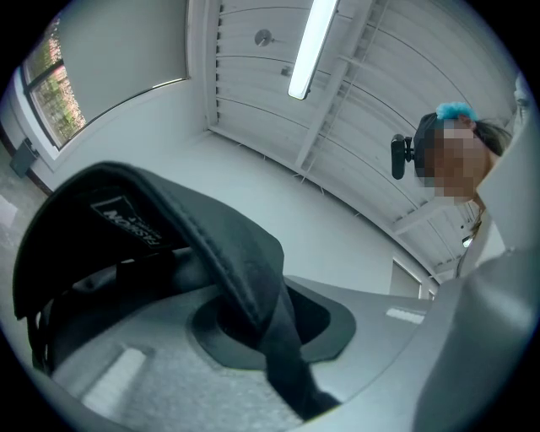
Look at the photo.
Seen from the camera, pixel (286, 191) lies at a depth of 1.85 m.
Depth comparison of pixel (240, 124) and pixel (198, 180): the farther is pixel (240, 124).
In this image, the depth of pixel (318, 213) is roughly 1.77 m.
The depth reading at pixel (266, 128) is 1.85 m.
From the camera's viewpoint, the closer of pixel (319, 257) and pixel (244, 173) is pixel (319, 257).
